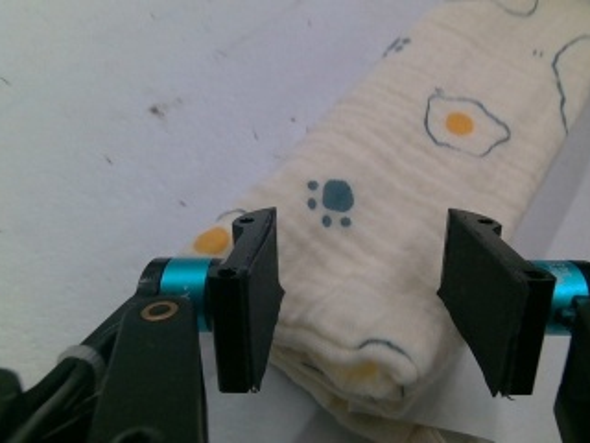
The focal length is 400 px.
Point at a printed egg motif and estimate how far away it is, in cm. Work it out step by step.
Location: (465, 130)
Opposite edges: (426, 113), (509, 138)
Apparent size = sqrt((509 - 426)**2 + (138 - 113)**2) = 87 px
Physical size ~ 3.2 cm
Depth = focal length * physical size / apparent size = 400 * 3.2 / 87 = 14.7 cm
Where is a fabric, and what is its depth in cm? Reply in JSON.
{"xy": [441, 137], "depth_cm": 13.9}
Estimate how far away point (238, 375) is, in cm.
7.3
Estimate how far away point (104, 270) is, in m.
0.12
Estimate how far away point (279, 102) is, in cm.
16.3
